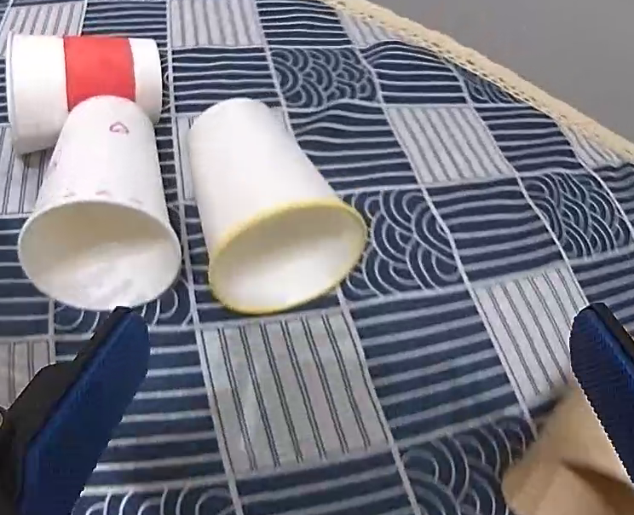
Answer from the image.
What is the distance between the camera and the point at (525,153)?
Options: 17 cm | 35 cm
35 cm

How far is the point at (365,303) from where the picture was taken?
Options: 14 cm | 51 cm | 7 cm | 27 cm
27 cm

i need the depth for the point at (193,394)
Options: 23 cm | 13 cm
23 cm

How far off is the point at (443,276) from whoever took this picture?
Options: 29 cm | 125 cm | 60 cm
29 cm

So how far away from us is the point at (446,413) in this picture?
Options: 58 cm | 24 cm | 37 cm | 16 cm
24 cm

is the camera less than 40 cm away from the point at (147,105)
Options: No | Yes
Yes

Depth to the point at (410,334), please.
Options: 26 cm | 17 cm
26 cm

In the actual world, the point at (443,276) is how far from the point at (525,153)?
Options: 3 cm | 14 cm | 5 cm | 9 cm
14 cm

